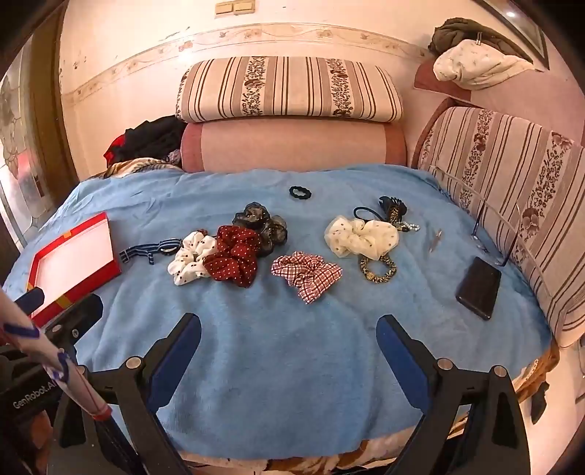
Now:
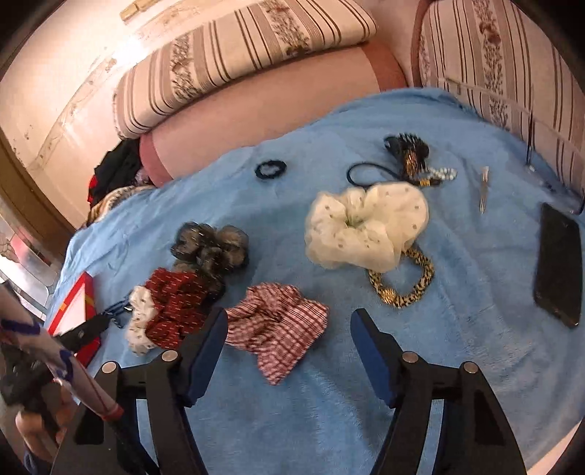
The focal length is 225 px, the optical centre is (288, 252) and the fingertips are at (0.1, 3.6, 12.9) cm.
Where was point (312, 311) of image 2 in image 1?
[334, 267]
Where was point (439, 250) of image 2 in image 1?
[401, 261]
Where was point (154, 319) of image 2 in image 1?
[214, 255]
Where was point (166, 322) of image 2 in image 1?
[226, 258]
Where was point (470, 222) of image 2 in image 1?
[422, 254]
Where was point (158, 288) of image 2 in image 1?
[228, 234]
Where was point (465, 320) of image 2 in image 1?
[413, 295]
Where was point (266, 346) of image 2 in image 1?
[306, 280]
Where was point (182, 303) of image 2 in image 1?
[245, 249]
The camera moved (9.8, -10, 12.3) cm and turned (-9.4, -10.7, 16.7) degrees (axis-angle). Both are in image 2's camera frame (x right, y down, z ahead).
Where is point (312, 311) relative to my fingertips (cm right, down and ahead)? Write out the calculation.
In image 1: (334, 267)
Lens distortion: small
With the camera's turn undone = (334, 267) rotated by (9.4, 10.7, -16.7) degrees = (377, 209)
Shift in y = 209 − 311 = -102 px
Pixels from centre = 209 − 252 = -43 px
Depth = (focal length × move down − pixels from centre × move ahead) / shift = (225 × (-10) − (-43) × 12.3) / (-102) = (-2250 − (-528.9)) / (-102) = -1721.1 / (-102) = 16.9 cm
Right of the camera ≈ 1.8 cm
Down from the camera ≈ 4.6 cm
From the fingertips = (right, down, depth) − fingertips = (1.8, 4.6, 16.9) − (0.1, 3.6, 12.9) = (1.7, 1.0, 4.0) cm
Between the fingers? no
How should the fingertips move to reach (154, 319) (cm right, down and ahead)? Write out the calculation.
In image 1: (214, 255)
Lens distortion: too large to triangulate
Depth by eye ≈ 20.9 cm
Right of the camera ≈ -14.9 cm
Down from the camera ≈ 7.4 cm
From the fingertips = (right, down, depth) − fingertips = (-14.9, 7.4, 20.9) − (0.1, 3.6, 12.9) = (-15.0, 3.8, 8.0) cm
Between the fingers? no
